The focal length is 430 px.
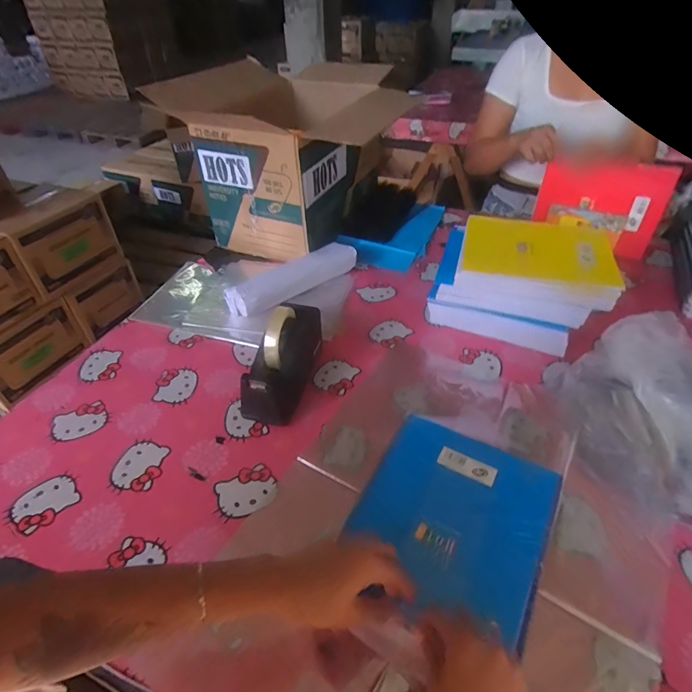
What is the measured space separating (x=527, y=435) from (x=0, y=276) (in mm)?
1911

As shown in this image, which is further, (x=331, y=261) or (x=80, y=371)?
(x=331, y=261)

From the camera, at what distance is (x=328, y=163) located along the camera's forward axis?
100.1cm

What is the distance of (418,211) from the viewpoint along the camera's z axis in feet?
4.113

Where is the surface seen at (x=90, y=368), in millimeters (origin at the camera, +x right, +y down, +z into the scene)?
(-472, 41, 784)

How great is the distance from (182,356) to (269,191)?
16.35 inches

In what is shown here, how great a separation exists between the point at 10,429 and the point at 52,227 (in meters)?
1.438

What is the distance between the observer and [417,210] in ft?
4.123

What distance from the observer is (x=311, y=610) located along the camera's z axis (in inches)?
14.68

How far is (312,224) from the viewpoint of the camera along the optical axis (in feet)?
3.314

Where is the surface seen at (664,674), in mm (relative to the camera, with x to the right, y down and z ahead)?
(325, 335, 443)

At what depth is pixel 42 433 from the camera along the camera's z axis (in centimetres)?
67.4

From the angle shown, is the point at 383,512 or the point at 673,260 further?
the point at 673,260

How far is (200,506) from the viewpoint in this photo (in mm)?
578

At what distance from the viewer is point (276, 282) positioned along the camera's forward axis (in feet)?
2.907

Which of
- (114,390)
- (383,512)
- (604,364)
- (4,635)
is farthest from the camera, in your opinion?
(114,390)

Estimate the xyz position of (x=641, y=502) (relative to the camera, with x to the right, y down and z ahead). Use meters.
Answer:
(0.386, 0.205, 0.568)

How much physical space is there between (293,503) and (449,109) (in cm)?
247.2

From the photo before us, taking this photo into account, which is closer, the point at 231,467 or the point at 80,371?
the point at 231,467

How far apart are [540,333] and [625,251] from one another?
435 millimetres

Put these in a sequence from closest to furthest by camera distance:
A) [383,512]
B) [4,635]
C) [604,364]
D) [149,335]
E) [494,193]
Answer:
[4,635]
[383,512]
[604,364]
[149,335]
[494,193]

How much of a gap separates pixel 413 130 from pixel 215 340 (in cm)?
178.1

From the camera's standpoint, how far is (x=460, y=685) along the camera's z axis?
33.6 centimetres
